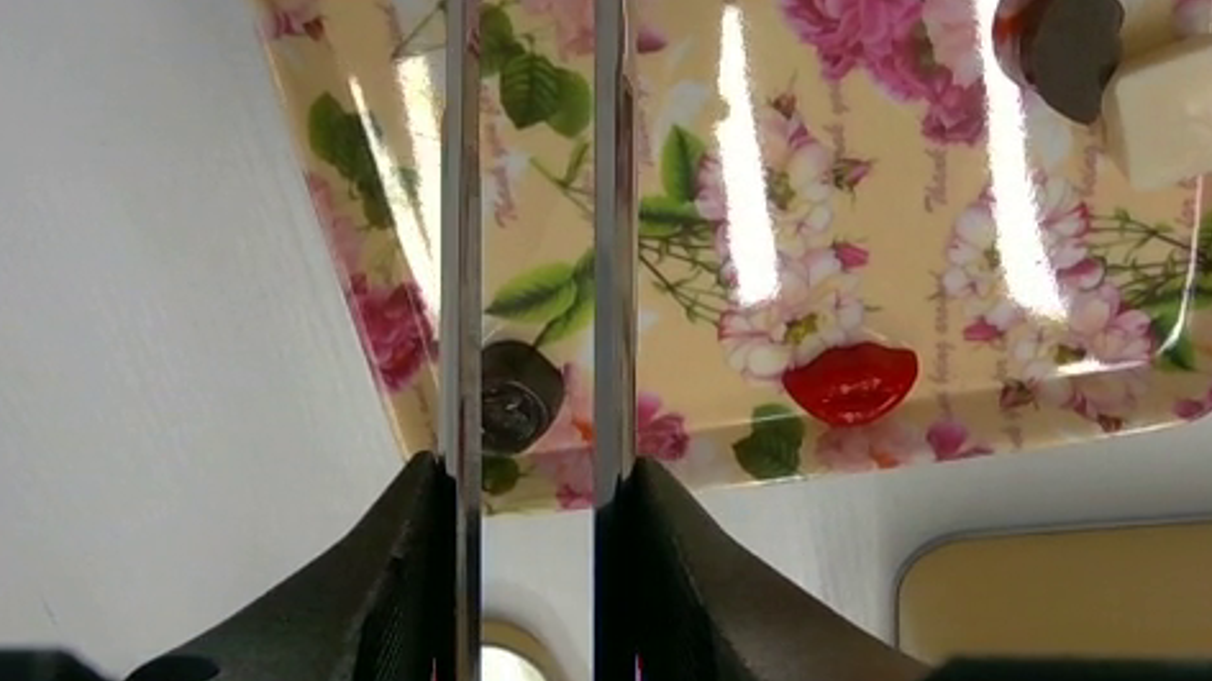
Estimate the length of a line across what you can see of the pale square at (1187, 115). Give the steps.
Actual span ≈ 2.9 cm
Endpoints: (1165, 44), (1205, 173)
Span in the image = √((1205 − 1165)² + (173 − 44)²) = 135 px
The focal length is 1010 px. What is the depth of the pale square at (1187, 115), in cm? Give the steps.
Distance from the camera = focal length × actual span / span in the image = 1010 × 2.9 / 135 = 21.7 cm
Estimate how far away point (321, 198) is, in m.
0.236
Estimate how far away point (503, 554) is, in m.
0.301
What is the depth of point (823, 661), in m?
0.074
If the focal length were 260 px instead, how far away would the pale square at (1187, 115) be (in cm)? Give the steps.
Distance from the camera = focal length × actual span / span in the image = 260 × 2.9 / 135 = 5.6 cm
